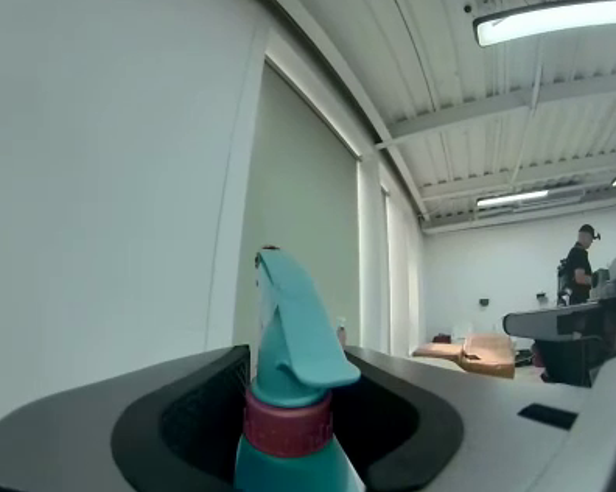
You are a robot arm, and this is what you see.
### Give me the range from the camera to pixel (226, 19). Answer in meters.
0.75 m

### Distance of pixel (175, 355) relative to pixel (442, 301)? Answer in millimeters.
4706 mm

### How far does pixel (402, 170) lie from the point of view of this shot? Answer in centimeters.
277 cm

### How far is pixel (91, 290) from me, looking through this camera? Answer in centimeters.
38 cm

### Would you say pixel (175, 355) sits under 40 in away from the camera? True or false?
true

